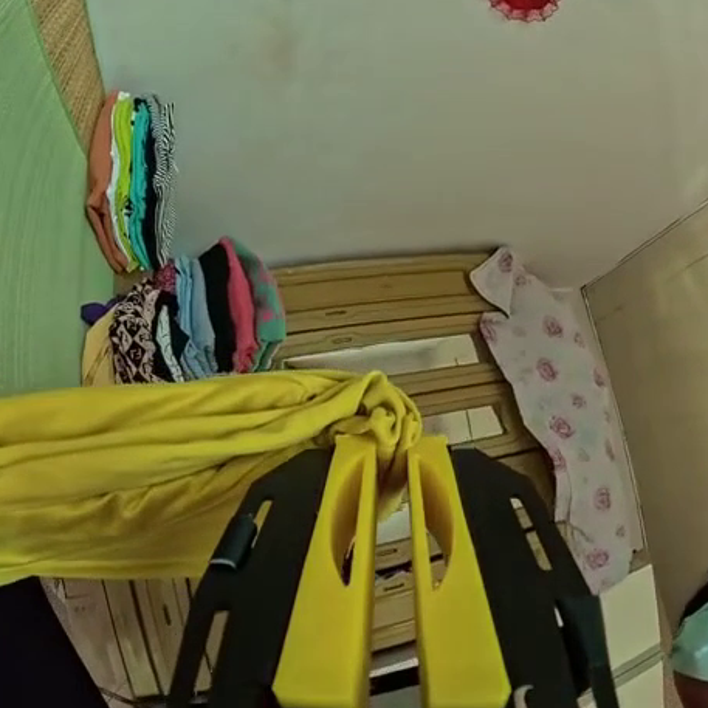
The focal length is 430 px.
Please report the distance between the lens and point x=124, y=267. Round it. Answer in a sentence. That's 4 ft.
Guess how far point x=679, y=477 is from the lens. Round it. Tell me briefly. Close to 7 ft.
Can you estimate how far point x=679, y=477 is from point x=491, y=352? Round it. Tell me briefly. approx 5 ft
I want to know how far point x=683, y=378 is from the camera. Round it. Tell me briefly. Close to 8 ft.
